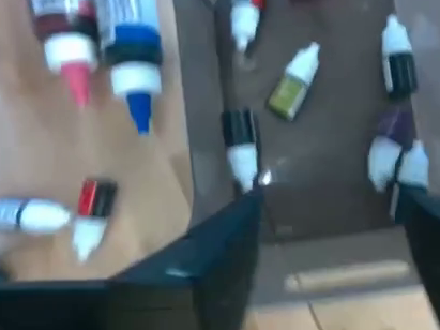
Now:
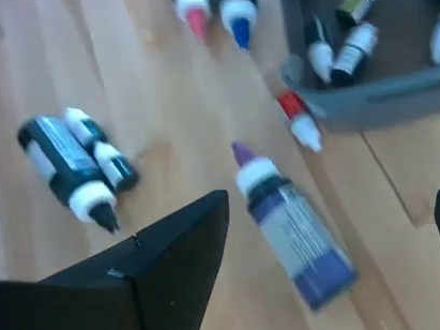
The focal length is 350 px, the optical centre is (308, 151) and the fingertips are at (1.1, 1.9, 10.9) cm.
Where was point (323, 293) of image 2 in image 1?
out of view
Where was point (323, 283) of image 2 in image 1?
out of view
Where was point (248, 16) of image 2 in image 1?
[150, 90]
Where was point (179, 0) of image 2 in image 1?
[50, 51]
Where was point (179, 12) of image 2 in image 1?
[51, 65]
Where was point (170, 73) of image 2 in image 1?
[47, 138]
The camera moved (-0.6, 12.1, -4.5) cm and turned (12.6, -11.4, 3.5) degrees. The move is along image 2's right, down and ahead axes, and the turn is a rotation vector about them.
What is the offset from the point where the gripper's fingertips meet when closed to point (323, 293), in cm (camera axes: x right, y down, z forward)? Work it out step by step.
In image 1: out of view, so can't triangulate
Estimated depth ~ 19.0 cm
Right of the camera = (x - centre x) * depth / focal length = (323 - 308) * 19.0 / 350 = 0.8 cm
Down from the camera = (y - centre y) * depth / focal length = (293 - 151) * 19.0 / 350 = 7.7 cm
From the fingertips = (right, down, depth) - fingertips = (0.8, 7.7, 19.0) - (1.1, 1.9, 10.9) = (-0.3, 5.8, 8.1) cm
Between the fingers? no
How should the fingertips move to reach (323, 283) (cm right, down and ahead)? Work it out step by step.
In image 1: out of view, so can't triangulate
Estimated depth ~ 19.1 cm
Right of the camera = (x - centre x) * depth / focal length = (323 - 308) * 19.1 / 350 = 0.8 cm
Down from the camera = (y - centre y) * depth / focal length = (283 - 151) * 19.1 / 350 = 7.2 cm
From the fingertips = (right, down, depth) - fingertips = (0.8, 7.2, 19.1) - (1.1, 1.9, 10.9) = (-0.3, 5.3, 8.2) cm
Between the fingers? no
